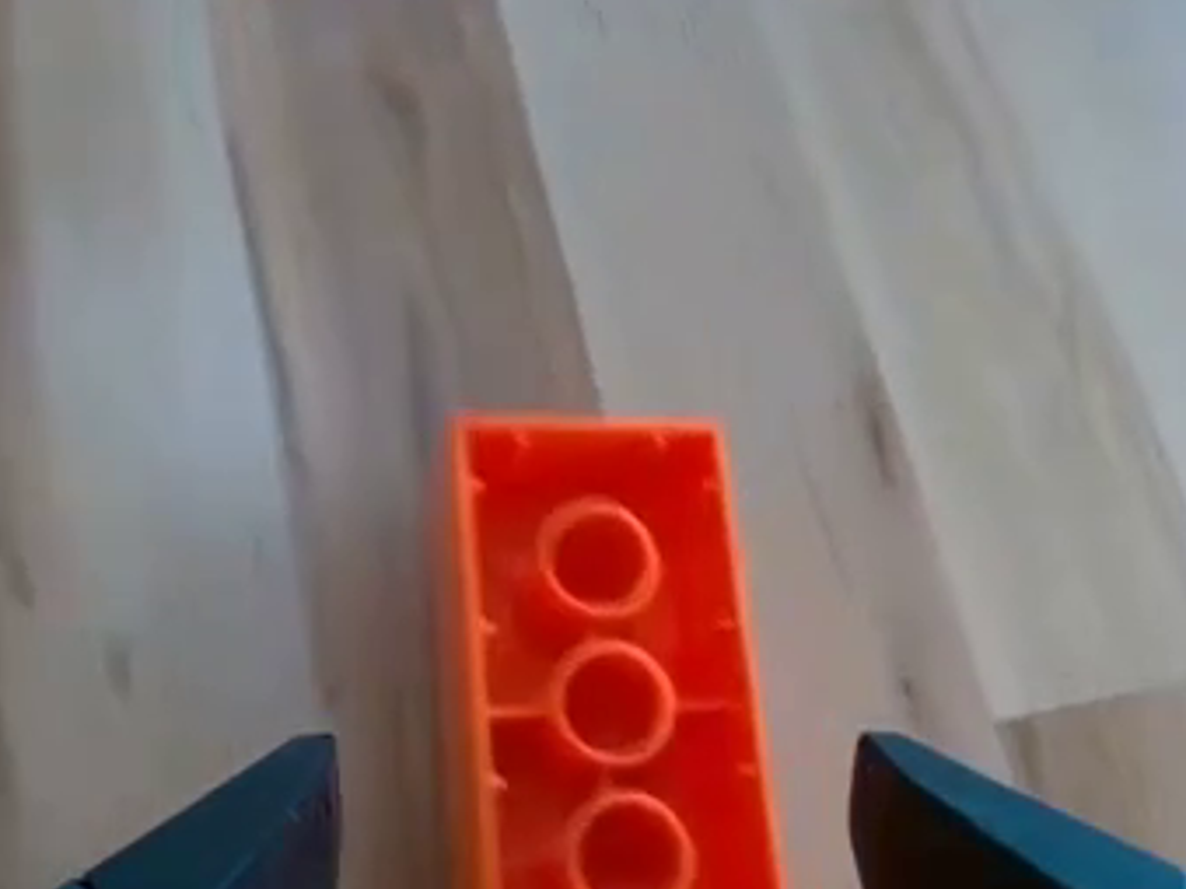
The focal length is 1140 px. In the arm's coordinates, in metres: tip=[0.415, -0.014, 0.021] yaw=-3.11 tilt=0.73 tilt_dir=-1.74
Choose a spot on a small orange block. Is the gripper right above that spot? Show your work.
Small orange block: at (599, 705)
Where the gripper would land: (588, 798)
Offset right in the image ~ 0.002 m
Offset up in the image ~ 0.011 m
Image right, in the arm's axes = (cos(yaw), sin(yaw)) = (cos(-3.11), sin(-3.11)) = (-1.000, -0.032)
Image up, in the arm's axes = (-sin(yaw), cos(yaw)) = (0.032, -1.000)
Move = offset right * image right + offset up * image up = 0.002 * (-1.000, -0.032) + 0.011 * (0.032, -1.000) = (-0.002, -0.011) m
Target = tip + move = (0.415, -0.014) + (-0.002, -0.011) = (0.413, -0.025) m
Distance to move = sqrt((-0.002)**2 + (-0.011)**2) = 0.011 m
Lined up (within 0.02 m)? 0.011 < 0.02, so yes
